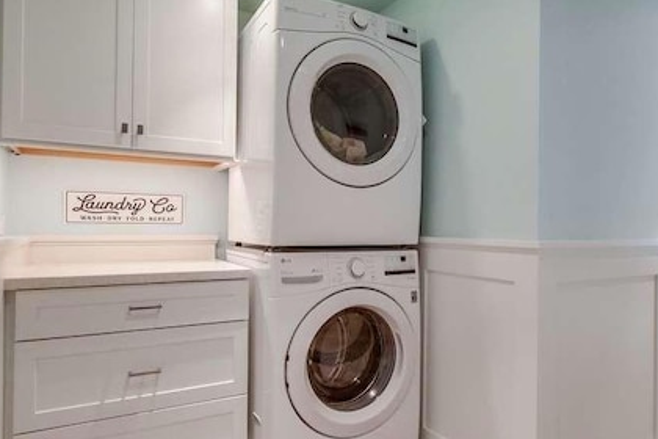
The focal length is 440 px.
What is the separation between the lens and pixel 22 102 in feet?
5.79

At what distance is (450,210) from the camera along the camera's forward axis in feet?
6.30

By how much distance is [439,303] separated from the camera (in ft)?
6.46

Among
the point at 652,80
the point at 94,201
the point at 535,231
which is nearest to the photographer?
the point at 535,231

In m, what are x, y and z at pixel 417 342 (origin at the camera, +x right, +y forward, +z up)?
(0.40, 1.90, -0.55)

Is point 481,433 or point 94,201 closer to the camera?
point 481,433

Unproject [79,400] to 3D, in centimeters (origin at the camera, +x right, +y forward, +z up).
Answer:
(-85, 155, -63)

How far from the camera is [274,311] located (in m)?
1.67

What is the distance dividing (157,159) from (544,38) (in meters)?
1.73

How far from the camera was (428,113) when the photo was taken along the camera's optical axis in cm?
209

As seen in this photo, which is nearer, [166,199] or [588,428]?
[588,428]

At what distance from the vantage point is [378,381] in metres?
1.91

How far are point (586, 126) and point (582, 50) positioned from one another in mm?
284

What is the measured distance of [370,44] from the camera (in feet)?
6.08

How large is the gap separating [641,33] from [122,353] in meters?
2.43

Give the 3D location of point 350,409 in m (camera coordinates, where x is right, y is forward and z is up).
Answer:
(0.09, 1.82, -0.80)

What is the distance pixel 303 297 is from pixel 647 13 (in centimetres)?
189

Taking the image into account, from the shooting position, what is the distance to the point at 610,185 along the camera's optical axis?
1.69 m

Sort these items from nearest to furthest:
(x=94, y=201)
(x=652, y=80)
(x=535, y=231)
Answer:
(x=535, y=231) < (x=652, y=80) < (x=94, y=201)

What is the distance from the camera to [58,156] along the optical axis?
2113 mm

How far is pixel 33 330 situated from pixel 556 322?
1791 mm

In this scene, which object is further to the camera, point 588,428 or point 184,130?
point 184,130

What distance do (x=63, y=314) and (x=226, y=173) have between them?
45.5 inches
